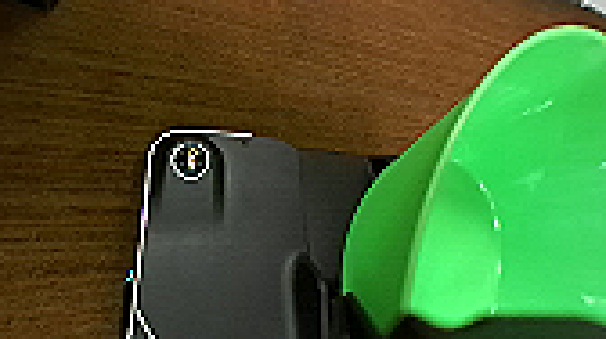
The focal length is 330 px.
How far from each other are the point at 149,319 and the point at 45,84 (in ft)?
1.832

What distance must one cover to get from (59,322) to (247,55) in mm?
681

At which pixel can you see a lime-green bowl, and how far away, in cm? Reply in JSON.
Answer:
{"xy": [506, 182], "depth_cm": 16.6}

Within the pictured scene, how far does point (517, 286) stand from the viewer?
0.576ft

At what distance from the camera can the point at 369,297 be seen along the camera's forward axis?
0.161 m

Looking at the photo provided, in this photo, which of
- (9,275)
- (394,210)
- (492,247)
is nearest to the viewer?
(394,210)

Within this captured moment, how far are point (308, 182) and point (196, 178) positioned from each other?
0.219 m

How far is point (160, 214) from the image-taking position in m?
0.441

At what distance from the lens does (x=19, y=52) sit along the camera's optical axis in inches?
26.72

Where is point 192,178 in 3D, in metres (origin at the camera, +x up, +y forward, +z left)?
(-0.013, 0.472, 0.159)

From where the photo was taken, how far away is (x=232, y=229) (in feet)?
1.535

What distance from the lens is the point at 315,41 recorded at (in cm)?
92.0

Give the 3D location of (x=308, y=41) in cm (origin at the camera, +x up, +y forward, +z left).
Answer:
(35.8, 91.4, -1.5)

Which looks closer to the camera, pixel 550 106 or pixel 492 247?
pixel 550 106

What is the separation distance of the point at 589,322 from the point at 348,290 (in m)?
0.099

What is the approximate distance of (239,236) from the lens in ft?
1.535

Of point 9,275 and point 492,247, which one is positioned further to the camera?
point 9,275

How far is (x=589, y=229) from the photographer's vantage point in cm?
15.5
